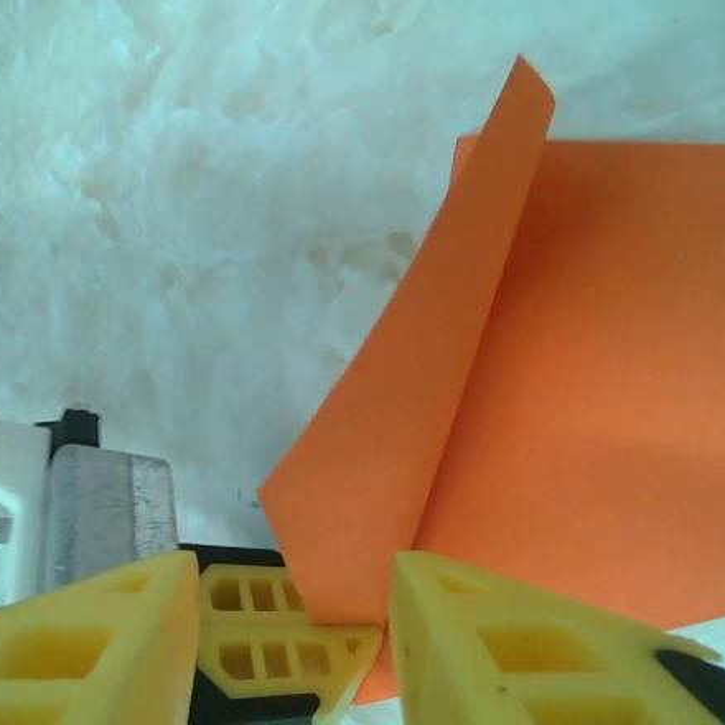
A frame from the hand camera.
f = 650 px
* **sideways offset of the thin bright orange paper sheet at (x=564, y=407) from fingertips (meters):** right: 0.070
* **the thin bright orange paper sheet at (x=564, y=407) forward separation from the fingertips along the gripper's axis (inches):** 2.9
